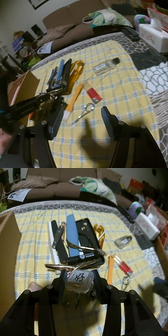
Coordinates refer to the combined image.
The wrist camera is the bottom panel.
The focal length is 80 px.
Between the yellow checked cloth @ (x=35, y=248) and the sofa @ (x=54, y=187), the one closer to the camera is the yellow checked cloth.
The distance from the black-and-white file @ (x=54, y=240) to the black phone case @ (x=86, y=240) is 3.3 inches.
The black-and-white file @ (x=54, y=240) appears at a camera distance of 7.1 inches.
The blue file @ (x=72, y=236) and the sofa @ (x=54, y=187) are 33.8 inches apart.
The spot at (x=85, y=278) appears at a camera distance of 4.0 inches.
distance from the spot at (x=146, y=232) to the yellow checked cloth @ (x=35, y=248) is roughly 20.8 inches
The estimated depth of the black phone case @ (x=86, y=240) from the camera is 8.3 inches.
